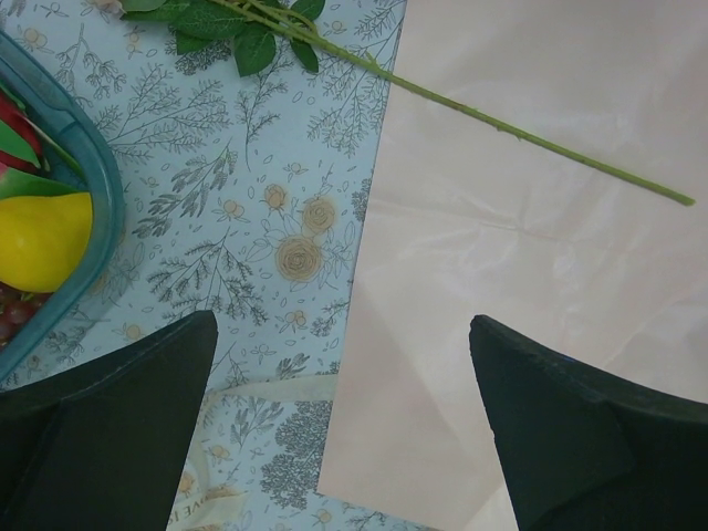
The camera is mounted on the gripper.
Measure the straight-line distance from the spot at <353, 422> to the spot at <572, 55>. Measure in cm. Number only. 36.5
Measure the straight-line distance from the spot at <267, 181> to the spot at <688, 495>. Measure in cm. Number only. 34.0
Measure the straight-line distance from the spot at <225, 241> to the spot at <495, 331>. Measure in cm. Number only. 28.5
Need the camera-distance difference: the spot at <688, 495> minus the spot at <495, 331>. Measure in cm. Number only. -6.7
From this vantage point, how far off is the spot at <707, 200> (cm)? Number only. 37.6
